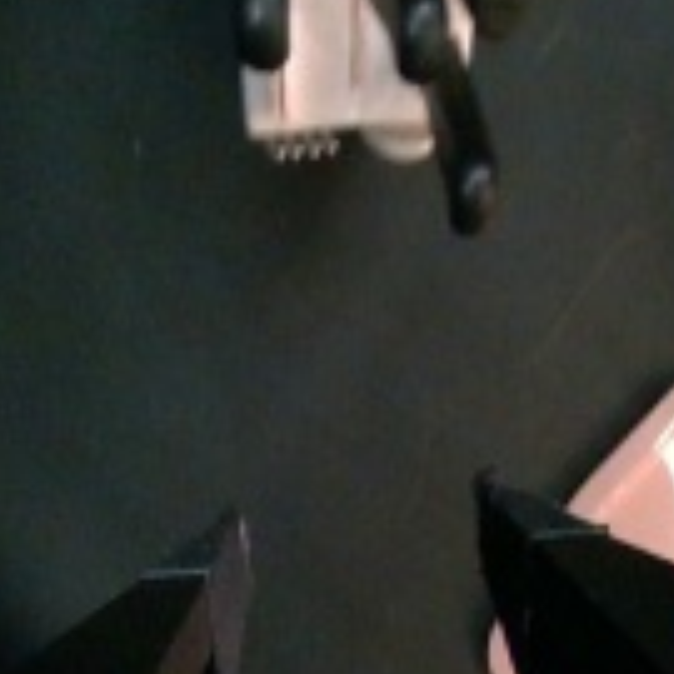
Input: Checking: how far is pixel (302,426) from my camera right now?
Output: about 14.9 in
Input: Checking: how far is pixel (122,177) from my camera right now?
Output: about 14.6 in
Input: Checking: how far is pixel (356,356) from my camera right now?
Output: about 15.0 in
